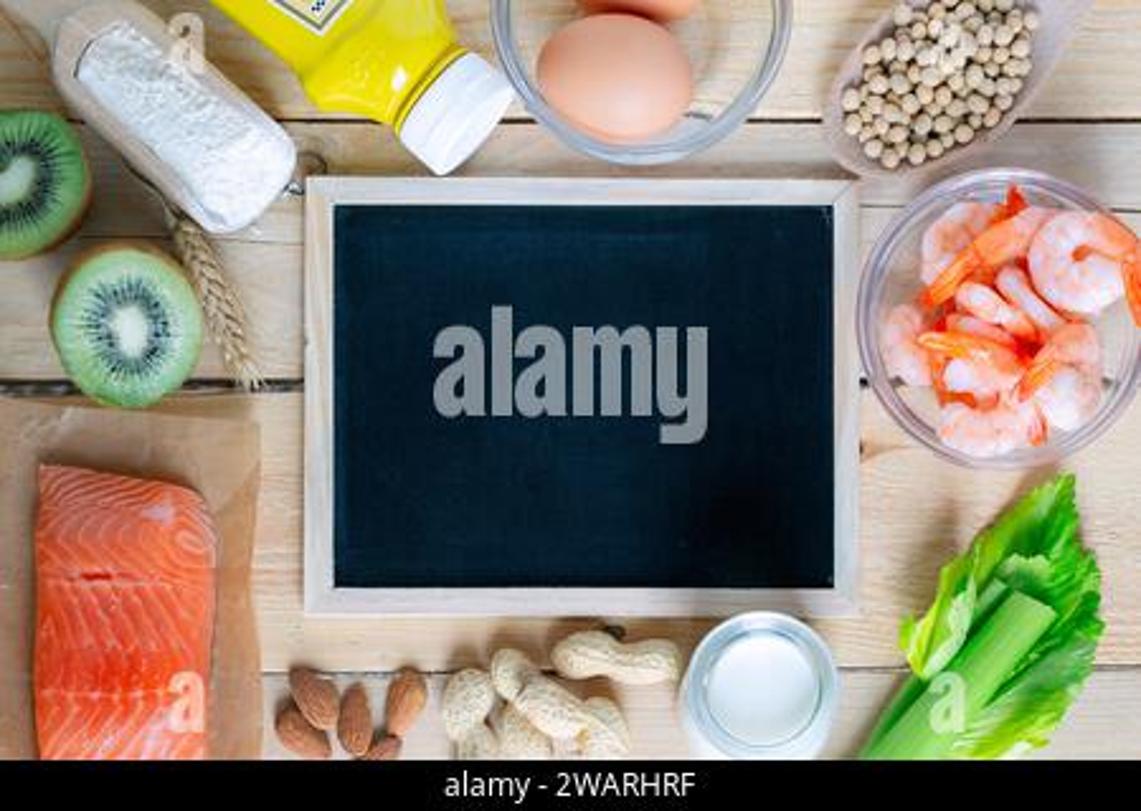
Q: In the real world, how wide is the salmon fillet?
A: 2.4in
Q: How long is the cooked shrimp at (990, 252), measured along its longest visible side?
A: 2.0in
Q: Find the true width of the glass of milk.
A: 2.2in
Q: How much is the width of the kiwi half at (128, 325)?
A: 2.0in
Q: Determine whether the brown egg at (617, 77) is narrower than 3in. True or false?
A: True
